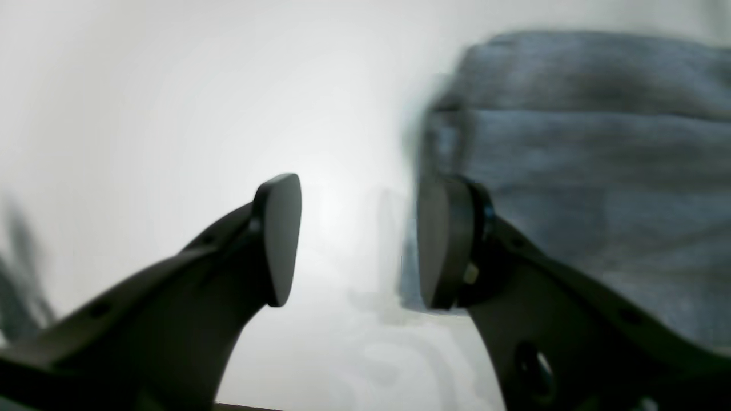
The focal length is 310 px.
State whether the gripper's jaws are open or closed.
open, with a gap between

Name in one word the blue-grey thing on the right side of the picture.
cloth

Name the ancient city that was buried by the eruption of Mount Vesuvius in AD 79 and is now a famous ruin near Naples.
The city was Pompeii.

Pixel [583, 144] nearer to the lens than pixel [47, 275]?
Yes

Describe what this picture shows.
Two black gripper fingers reach over a white surface towards a blue-grey piece of cloth on the right, with a blurry dark object at the left edge.

